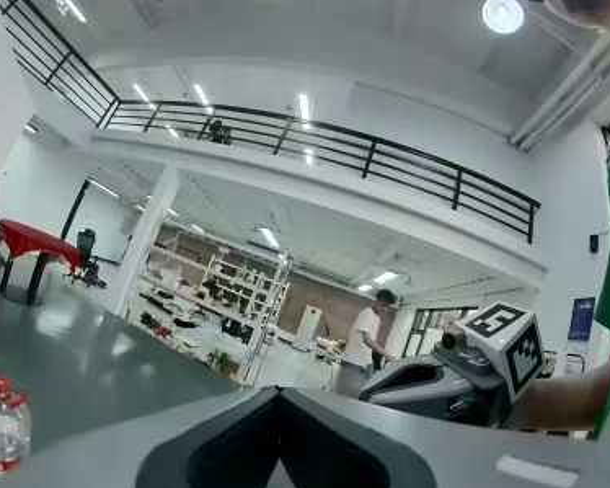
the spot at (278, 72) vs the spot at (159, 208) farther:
the spot at (278, 72)
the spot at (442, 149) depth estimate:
4.0 m
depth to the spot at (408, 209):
3.0 m
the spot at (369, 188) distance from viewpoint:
3.1 m
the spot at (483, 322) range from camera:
0.2 m
